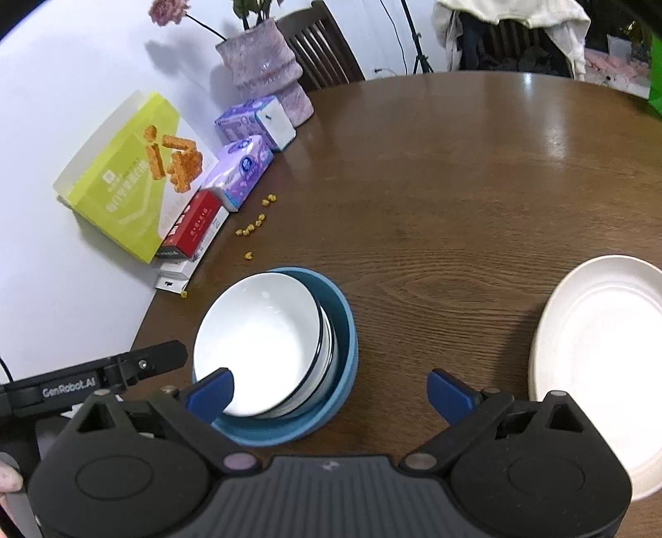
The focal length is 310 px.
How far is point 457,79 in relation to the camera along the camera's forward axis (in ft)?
1.588

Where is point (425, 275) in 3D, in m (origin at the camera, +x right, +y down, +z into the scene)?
(0.093, -0.023, 0.297)

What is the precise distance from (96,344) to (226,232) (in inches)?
11.06

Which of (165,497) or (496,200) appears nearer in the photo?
(165,497)

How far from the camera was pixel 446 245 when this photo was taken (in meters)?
0.304

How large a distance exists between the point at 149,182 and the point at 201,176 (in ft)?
0.316

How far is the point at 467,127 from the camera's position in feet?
1.277

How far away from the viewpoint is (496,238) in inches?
11.23

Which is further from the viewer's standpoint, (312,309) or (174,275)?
(174,275)

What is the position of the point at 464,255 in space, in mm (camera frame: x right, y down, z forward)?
(134, -44, 291)

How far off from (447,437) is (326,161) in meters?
0.471

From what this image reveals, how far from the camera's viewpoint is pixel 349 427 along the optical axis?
252 mm

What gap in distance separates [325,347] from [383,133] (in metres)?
0.395

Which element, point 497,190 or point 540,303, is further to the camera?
point 497,190

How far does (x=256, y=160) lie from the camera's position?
48.0 cm

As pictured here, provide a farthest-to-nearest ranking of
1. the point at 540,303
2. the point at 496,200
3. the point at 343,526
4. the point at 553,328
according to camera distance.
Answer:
1. the point at 496,200
2. the point at 540,303
3. the point at 553,328
4. the point at 343,526

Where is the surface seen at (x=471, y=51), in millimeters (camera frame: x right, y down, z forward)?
(572, -1016, 853)

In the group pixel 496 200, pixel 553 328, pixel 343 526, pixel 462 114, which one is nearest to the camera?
pixel 343 526

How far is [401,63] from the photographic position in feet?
4.305

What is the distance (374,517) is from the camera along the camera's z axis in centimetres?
4.1

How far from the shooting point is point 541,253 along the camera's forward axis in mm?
257

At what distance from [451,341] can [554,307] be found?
0.097m

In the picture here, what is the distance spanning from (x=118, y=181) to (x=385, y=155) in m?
0.386
